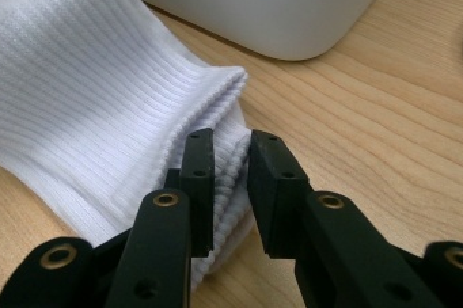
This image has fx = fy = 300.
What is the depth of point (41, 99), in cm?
11.6
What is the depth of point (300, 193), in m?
0.072
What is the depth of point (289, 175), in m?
0.074
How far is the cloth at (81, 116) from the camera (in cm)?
11.8
